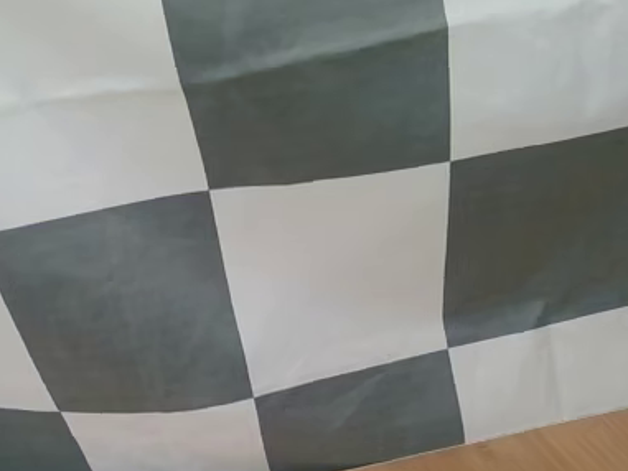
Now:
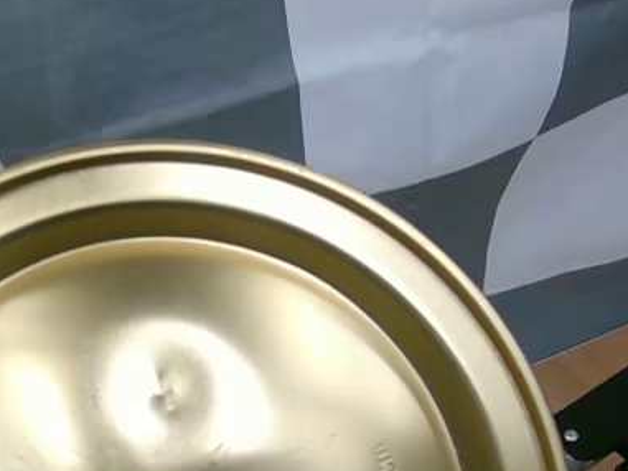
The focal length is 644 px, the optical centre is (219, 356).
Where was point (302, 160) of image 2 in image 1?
[447, 104]
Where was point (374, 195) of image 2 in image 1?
[522, 148]
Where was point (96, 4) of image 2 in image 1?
out of view
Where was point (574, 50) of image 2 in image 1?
out of view
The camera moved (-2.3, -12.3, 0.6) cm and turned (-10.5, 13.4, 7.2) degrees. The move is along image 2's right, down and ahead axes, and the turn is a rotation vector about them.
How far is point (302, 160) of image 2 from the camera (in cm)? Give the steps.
In image 1: (447, 104)
Lens distortion: small
Corrected for the turn = (447, 104) rotated by (10.5, -13.4, -7.2) degrees = (260, -47)
Disparity in y = -47 - 160 = -207 px
Pixels from centre = -47 - 356 = -403 px
Depth = (focal length × move down - pixels from centre × move ahead) / disparity = (644 × (-12.3) - (-403) × 0.6) / (-207) = (-7921.2 - (-241.8)) / (-207) = -7679.4 / (-207) = 37.1 cm
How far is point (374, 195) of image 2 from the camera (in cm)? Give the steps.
In image 1: (522, 148)
Lens distortion: small
Corrected for the turn = (522, 148) rotated by (10.5, -13.4, -7.2) degrees = (335, 1)
Disparity in y = 1 - 195 = -194 px
Pixels from centre = 1 - 356 = -355 px
Depth = (focal length × move down - pixels from centre × move ahead) / disparity = (644 × (-12.3) - (-355) × 0.6) / (-194) = (-7921.2 - (-213)) / (-194) = -7708.2 / (-194) = 39.7 cm
